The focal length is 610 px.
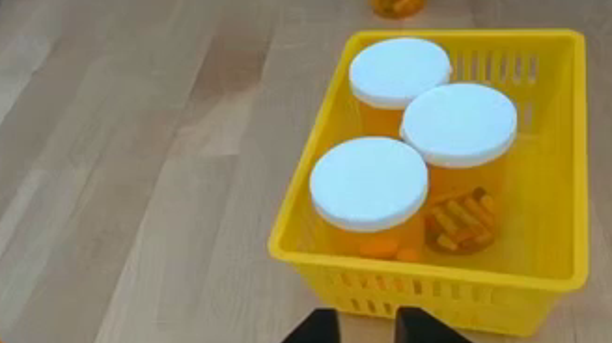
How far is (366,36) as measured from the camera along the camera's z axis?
1.012ft

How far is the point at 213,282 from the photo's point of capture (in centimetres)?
28.8

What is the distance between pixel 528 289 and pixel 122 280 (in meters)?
0.194

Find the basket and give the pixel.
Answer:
(437, 267)

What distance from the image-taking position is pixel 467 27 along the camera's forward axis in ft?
1.337

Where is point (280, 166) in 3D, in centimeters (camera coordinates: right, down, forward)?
(-1.4, -0.2, 33.9)

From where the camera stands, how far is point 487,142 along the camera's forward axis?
0.235m

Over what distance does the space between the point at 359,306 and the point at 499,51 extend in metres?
0.135

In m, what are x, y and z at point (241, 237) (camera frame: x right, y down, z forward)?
(-0.033, 0.034, 0.306)

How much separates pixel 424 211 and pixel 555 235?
0.053m

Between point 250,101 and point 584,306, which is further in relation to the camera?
point 250,101

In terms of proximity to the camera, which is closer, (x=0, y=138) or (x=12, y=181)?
(x=12, y=181)

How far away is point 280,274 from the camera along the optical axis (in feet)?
0.936

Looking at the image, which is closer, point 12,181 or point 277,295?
point 277,295

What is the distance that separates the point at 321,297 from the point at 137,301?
9.5cm

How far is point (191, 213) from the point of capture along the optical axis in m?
0.324

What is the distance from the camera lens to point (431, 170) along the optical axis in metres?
0.242

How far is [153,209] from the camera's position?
13.03 inches
